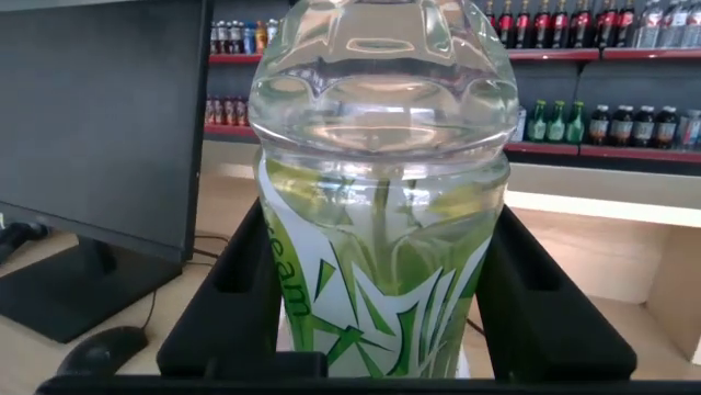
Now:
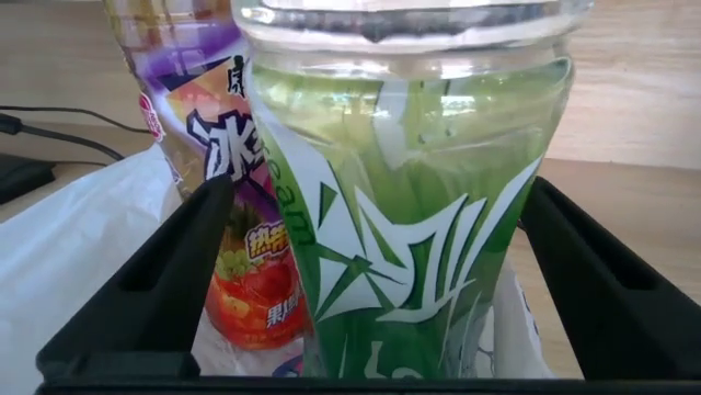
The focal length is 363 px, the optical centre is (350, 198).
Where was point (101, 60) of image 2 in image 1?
[213, 190]
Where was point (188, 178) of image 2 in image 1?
hidden
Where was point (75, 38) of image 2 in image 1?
[199, 175]
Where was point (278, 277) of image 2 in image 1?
hidden
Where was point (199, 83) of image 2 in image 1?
hidden
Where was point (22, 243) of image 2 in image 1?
hidden
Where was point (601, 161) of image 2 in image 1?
hidden
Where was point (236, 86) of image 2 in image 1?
hidden
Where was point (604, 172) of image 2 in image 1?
hidden
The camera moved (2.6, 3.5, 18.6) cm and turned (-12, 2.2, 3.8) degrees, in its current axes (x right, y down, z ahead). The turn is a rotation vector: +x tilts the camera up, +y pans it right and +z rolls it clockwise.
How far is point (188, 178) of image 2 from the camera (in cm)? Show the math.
Same point in image 1: hidden, so can't triangulate
Estimated depth ~ 13.7 cm
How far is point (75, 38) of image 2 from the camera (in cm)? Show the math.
Same point in image 1: (199, 175)
Lens distortion: small
Without the rotation = (199, 175) rotated by (12, -2.2, -3.8) degrees = (173, 107)
Disparity in x = 173 - 75 = 98 px
Pixels from centre = 173 - 350 = -177 px
Depth = (focal length * move right - pixels from centre * move ahead) / disparity = (363 * 2.6 - (-177) * 18.6) / 98 = (943.8 - (-3292.2)) / 98 = 4236 / 98 = 43.2 cm
